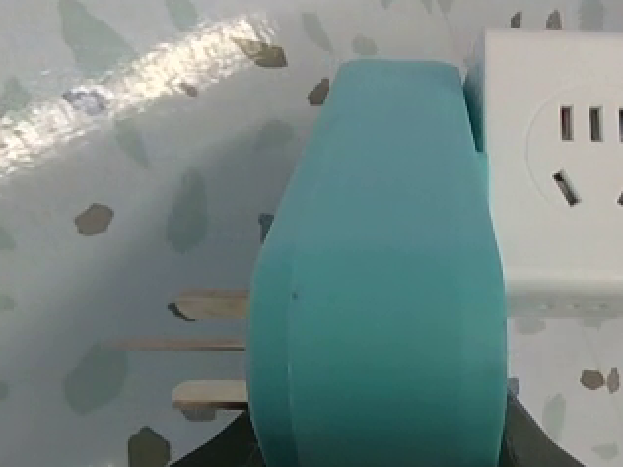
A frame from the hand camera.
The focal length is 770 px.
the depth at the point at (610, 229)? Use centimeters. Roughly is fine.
15

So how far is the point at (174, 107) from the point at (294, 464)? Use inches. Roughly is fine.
6

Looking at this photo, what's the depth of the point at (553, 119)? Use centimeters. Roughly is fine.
15

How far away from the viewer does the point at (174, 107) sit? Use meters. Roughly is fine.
0.23

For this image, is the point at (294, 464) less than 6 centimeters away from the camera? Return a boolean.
False

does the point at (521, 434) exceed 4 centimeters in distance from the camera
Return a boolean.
True

